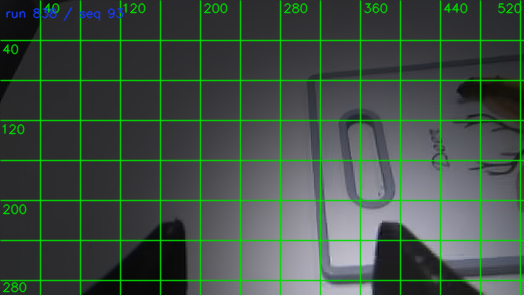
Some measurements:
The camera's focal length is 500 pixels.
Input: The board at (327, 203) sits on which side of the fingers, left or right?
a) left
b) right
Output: b)
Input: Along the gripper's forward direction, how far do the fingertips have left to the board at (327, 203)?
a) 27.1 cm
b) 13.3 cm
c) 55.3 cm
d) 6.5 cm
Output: a)
